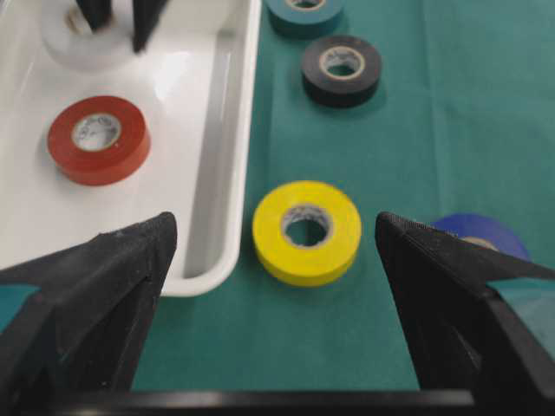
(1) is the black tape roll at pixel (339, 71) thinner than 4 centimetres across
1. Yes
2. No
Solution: 2
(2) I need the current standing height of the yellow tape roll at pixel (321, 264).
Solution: 1.8 centimetres.
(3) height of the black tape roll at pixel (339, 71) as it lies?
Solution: 1.8 centimetres.
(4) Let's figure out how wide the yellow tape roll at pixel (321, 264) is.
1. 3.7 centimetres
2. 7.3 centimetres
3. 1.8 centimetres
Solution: 2
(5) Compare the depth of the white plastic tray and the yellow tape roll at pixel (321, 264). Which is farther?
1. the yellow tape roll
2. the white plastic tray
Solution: 2
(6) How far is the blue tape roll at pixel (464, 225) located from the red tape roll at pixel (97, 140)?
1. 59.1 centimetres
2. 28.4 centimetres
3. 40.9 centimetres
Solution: 2
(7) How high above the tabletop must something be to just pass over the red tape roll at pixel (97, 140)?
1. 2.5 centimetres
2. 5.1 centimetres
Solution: 1
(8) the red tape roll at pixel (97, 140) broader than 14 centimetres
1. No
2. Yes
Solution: 1
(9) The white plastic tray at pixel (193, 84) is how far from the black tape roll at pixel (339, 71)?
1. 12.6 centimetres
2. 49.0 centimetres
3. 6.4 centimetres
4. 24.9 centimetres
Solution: 1
